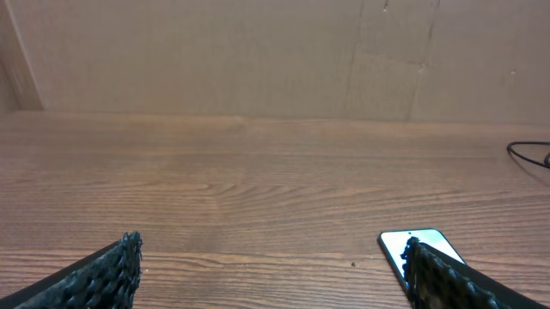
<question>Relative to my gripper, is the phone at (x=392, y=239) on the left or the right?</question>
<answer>right</answer>
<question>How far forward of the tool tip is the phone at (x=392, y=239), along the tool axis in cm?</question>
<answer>16.6</answer>
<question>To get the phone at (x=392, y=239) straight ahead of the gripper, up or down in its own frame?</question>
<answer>down</answer>
